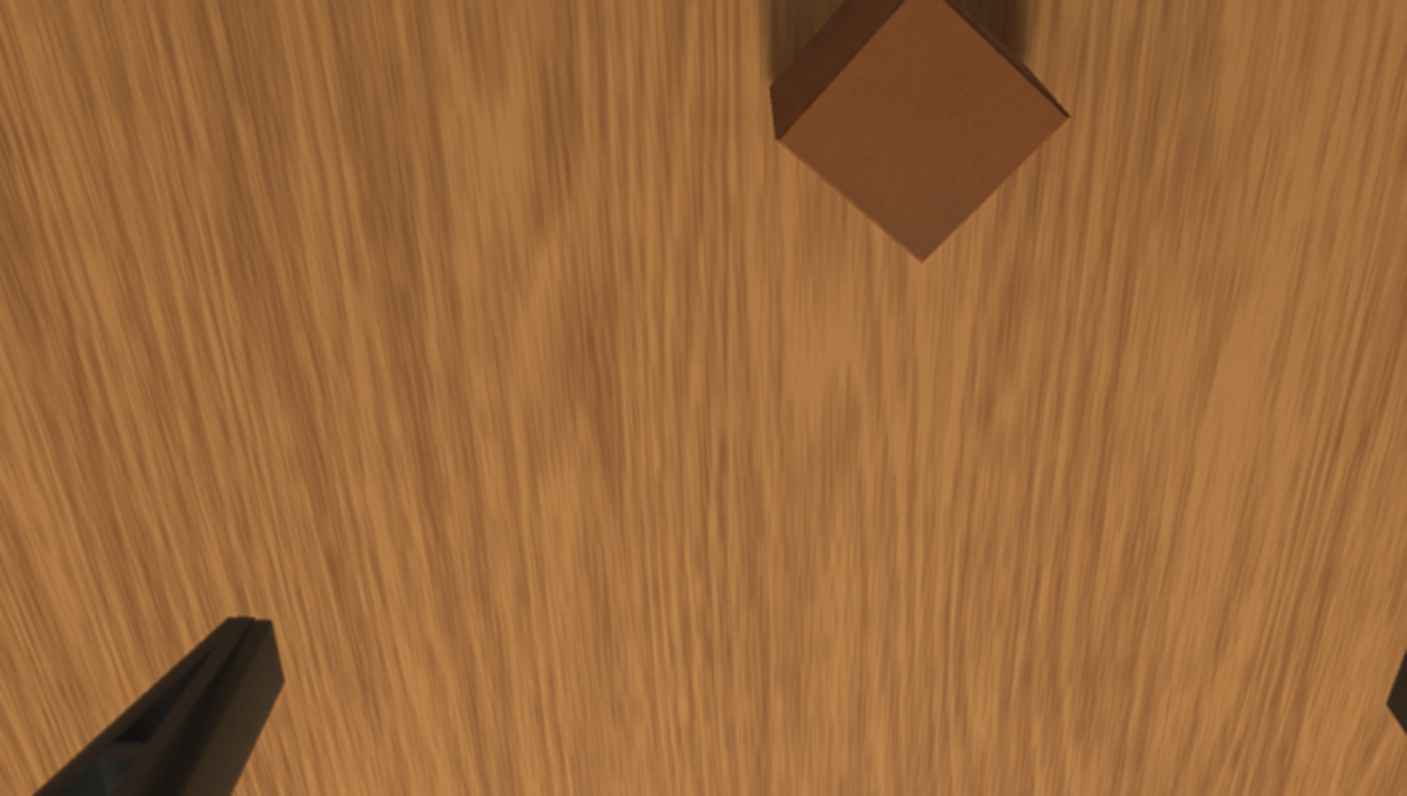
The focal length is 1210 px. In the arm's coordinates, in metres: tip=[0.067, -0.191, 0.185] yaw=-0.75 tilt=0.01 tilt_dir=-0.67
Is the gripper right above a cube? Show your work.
Cube: at (911, 115)
Spot straight below the gripper: (776, 159)
Offset right in the image: about 0.020 m
Offset up in the image: about 0.018 m
Image right, in the arm's axes = (cos(yaw), sin(yaw)) = (cos(-0.75), sin(-0.75)) = (0.732, -0.682)
Image up, in the arm's axes = (-sin(yaw), cos(yaw)) = (0.682, 0.732)
Move = offset right * image right + offset up * image up = 0.020 * (0.732, -0.682) + 0.018 * (0.682, 0.732) = (0.027, 0.000) m
Goal = tip + move = (0.067, -0.191) + (0.027, 0.000) = (0.094, -0.191) m
Length of the move = sqrt(0.027^2 + 0.000^2) = 0.027 m
Lined up (within 0.02 m)? 0.027 >= 0.02, so no
